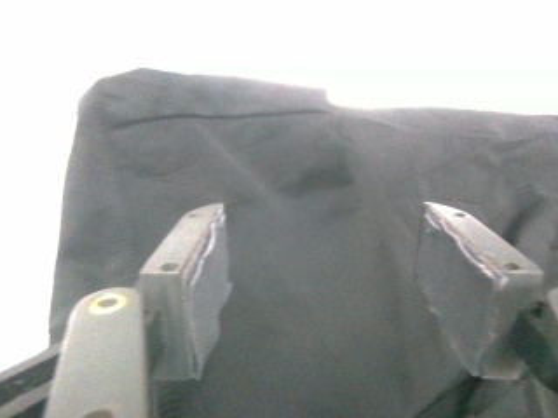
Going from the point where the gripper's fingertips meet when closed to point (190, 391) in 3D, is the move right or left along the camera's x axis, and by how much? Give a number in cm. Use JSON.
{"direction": "left", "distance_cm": 4.4}

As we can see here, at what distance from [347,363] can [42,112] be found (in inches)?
7.30

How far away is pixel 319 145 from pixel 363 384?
4.56 inches

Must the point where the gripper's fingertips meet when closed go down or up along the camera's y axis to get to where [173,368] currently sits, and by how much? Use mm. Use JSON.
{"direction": "down", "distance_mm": 25}

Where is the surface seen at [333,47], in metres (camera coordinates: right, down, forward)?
(0.038, -0.111, 0.260)

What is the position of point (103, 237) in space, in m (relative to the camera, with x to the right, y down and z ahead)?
(-0.074, 0.012, 0.160)

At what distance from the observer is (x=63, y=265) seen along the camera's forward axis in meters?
0.153

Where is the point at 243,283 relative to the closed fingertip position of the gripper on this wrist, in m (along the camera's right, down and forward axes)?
(-0.027, 0.025, 0.053)

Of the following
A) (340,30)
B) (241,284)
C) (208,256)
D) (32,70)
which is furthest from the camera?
(340,30)

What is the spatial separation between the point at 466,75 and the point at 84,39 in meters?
0.259

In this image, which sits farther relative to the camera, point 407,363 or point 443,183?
point 443,183

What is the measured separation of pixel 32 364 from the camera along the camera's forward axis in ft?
0.209

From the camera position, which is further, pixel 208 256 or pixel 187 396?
pixel 187 396

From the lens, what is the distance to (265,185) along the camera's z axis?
0.189m

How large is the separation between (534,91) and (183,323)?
32.8cm

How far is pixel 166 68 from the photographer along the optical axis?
218 millimetres

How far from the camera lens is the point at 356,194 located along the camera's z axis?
7.76 inches

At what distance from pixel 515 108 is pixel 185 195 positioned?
0.247 metres

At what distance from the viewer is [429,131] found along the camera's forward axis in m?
0.228

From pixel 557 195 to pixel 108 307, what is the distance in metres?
0.261

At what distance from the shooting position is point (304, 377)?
15.5 cm

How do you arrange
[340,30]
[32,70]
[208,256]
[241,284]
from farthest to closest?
[340,30] > [32,70] > [241,284] > [208,256]

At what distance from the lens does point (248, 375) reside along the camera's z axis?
0.153 metres

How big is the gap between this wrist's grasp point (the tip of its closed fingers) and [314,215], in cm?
7.4

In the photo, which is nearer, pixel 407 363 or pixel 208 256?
pixel 208 256

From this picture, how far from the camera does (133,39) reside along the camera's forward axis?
223 mm

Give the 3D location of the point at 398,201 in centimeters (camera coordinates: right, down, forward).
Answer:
(6.4, -0.4, 20.2)
